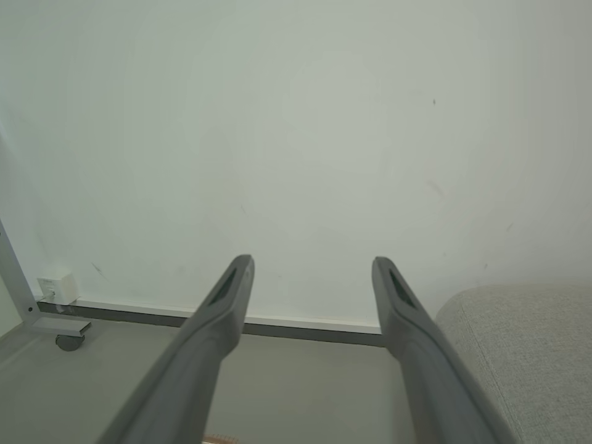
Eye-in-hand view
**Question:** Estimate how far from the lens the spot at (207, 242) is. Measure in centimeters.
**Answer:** 77.7 cm

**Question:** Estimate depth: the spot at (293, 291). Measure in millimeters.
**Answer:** 772 mm

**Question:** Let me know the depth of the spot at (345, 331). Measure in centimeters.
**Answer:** 75.9 cm

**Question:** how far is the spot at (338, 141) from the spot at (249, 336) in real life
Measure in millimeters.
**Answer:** 583 mm

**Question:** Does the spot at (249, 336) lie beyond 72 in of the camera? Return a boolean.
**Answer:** false

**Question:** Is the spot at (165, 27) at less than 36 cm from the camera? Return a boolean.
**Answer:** false

